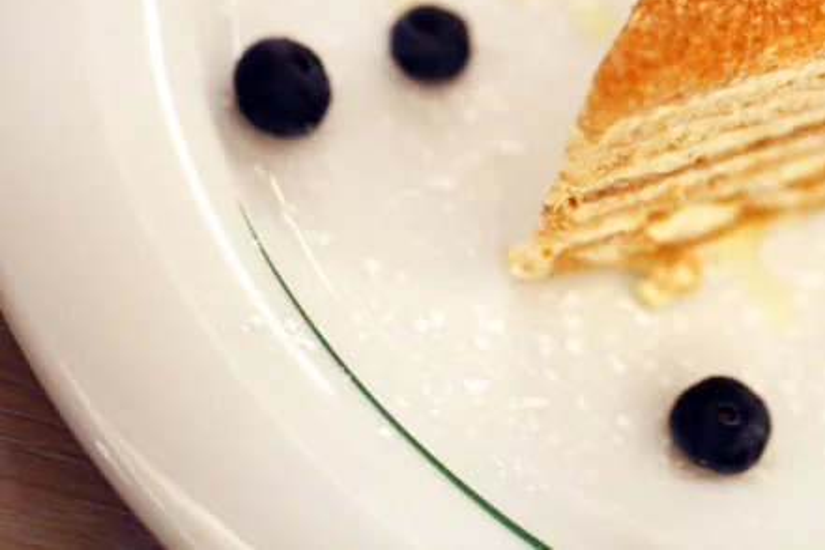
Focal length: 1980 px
Find the true width of the blueberry at (721, 425).
Approx. 1.4 centimeters.
Depth reading at the blueberry at (721, 425)?
Approx. 26.4 centimeters.
